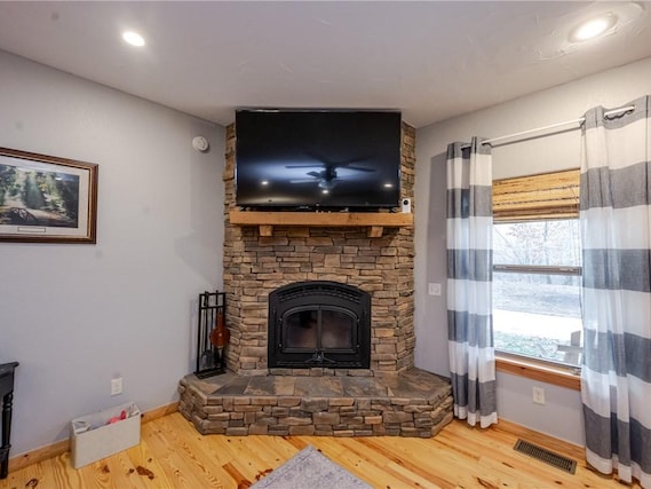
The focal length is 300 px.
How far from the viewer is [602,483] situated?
1.79 meters

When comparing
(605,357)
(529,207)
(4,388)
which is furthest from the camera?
(529,207)

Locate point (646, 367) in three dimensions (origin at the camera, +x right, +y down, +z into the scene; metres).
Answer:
(1.75, 0.67, 1.71)

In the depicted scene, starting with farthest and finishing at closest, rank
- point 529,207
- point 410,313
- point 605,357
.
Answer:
point 410,313 → point 529,207 → point 605,357

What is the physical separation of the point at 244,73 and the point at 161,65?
1.62ft

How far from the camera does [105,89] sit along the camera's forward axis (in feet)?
6.64

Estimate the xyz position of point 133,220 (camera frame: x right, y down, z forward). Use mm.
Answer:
(-1441, -180, 2168)

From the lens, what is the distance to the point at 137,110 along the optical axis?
7.17ft

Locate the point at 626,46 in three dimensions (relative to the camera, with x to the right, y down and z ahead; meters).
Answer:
(1.64, -1.08, 1.71)

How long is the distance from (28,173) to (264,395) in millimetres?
2064

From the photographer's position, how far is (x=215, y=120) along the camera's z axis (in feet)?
8.47

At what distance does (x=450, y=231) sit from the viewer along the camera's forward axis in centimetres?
240

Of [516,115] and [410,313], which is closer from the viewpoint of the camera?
[516,115]

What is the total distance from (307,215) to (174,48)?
50.8 inches

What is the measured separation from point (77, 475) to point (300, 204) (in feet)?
7.13

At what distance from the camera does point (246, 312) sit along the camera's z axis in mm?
2462

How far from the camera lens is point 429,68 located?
185cm

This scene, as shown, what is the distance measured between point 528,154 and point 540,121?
0.73 feet

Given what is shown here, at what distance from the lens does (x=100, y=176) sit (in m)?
2.01

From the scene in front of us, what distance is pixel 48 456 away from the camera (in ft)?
5.83

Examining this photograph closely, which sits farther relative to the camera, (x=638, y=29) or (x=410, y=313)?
(x=410, y=313)

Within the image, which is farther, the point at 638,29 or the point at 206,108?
the point at 206,108

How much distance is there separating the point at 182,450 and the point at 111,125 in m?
2.28
